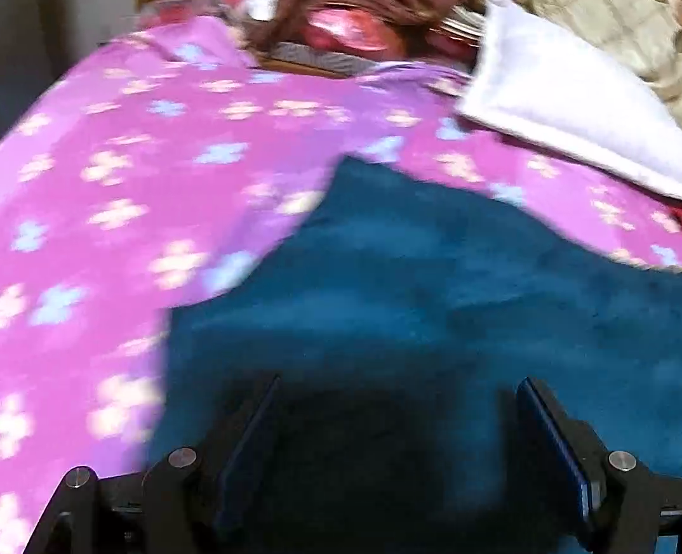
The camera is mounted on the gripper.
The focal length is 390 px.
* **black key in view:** No.
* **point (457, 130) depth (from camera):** 40cm.
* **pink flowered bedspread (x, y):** (89, 226)
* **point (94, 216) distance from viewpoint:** 28cm.
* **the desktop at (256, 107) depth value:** Not in view.
